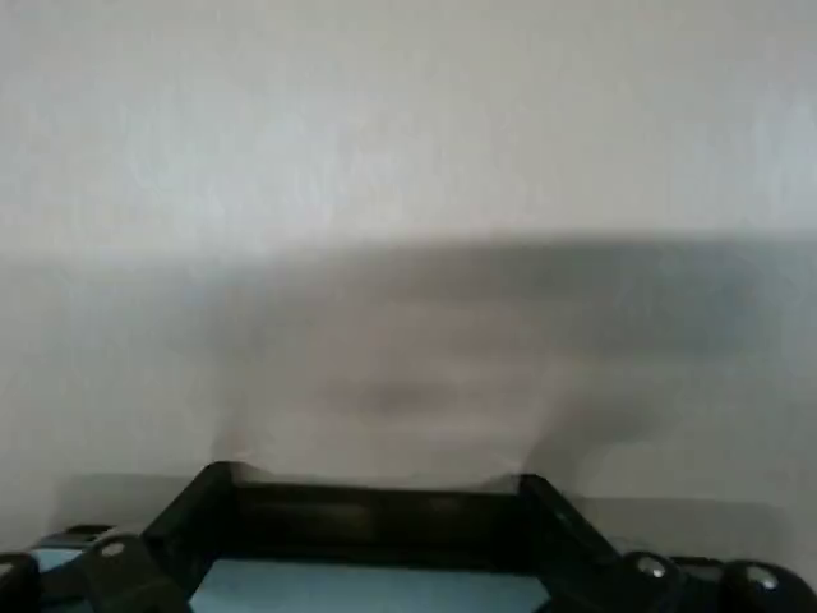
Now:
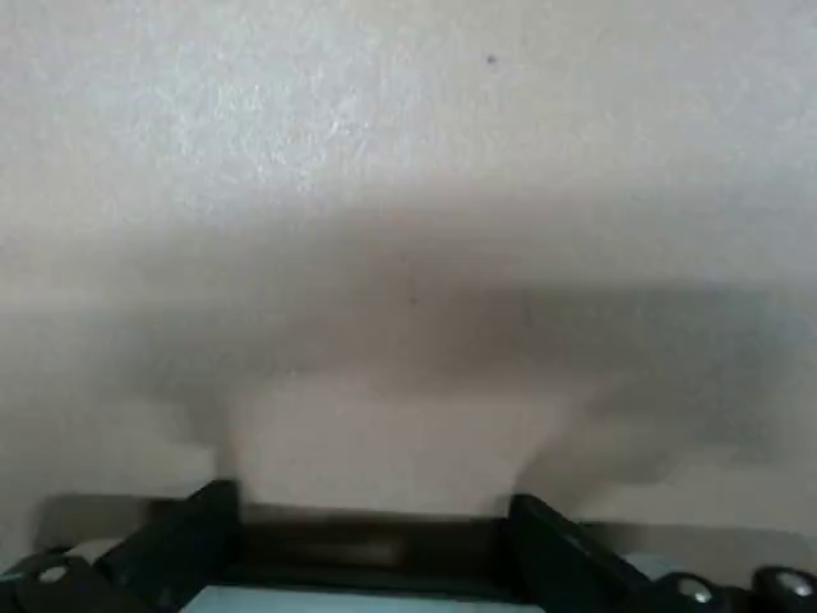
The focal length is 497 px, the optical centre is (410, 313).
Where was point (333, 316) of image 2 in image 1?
out of view
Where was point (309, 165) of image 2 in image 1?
out of view
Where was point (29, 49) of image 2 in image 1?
out of view
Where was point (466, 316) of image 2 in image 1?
out of view
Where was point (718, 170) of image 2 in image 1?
out of view
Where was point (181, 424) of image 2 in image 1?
out of view
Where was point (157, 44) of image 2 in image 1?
out of view
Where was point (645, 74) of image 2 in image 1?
out of view
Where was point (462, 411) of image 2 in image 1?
out of view
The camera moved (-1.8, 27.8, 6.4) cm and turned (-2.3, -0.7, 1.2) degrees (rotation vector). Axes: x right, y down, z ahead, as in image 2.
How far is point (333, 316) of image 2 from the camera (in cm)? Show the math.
In image 1: out of view, so can't triangulate
Estimated depth ≈ 11.9 cm
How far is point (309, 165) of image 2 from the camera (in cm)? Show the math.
In image 1: out of view, so can't triangulate
Estimated depth ≈ 11.4 cm
